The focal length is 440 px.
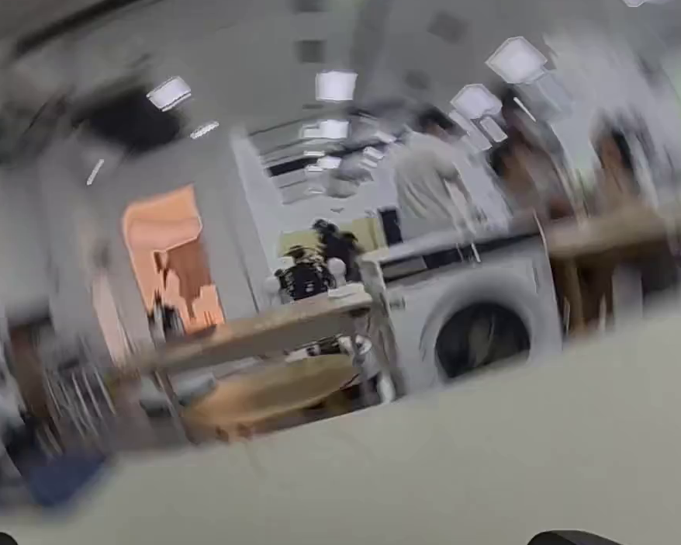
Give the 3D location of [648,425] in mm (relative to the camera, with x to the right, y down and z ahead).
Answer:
(424, 187, 486)

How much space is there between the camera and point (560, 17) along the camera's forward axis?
18.644 ft

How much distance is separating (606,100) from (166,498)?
7.073 metres

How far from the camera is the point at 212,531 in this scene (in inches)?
21.51

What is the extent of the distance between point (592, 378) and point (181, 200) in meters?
6.143

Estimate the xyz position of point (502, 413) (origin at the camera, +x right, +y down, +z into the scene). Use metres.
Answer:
(0.278, 0.228, 0.694)

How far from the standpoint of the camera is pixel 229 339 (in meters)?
1.461

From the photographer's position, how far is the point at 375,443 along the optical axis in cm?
72.5

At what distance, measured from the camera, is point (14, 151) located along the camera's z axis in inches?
173.19

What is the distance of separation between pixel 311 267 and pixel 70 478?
212.5 cm

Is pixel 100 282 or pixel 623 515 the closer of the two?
pixel 623 515

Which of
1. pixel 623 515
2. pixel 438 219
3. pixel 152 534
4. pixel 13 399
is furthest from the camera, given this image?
pixel 13 399

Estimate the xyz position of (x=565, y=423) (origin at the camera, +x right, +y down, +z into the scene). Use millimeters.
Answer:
(339, 210, 581)

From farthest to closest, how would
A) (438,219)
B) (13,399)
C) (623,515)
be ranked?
(13,399) → (438,219) → (623,515)

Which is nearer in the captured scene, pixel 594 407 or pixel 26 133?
pixel 594 407

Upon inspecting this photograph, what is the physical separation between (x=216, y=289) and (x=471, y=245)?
17.241 feet

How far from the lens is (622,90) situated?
18.070ft

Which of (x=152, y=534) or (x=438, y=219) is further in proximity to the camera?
(x=438, y=219)

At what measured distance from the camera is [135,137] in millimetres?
5191

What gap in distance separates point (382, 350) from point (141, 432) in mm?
2638

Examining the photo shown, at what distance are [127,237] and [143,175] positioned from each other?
3.186ft

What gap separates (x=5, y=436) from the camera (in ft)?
8.436

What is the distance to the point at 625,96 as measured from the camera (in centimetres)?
550.8
